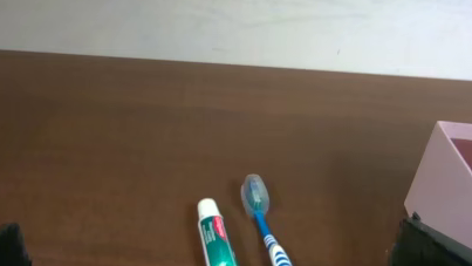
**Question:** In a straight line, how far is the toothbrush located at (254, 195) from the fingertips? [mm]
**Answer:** 241 mm

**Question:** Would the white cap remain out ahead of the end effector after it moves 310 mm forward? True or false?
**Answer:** false

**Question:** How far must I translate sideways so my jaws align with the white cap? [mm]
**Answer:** 4 mm left

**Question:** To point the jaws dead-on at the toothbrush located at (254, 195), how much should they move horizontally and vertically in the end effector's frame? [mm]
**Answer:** 37 mm right and 141 mm down

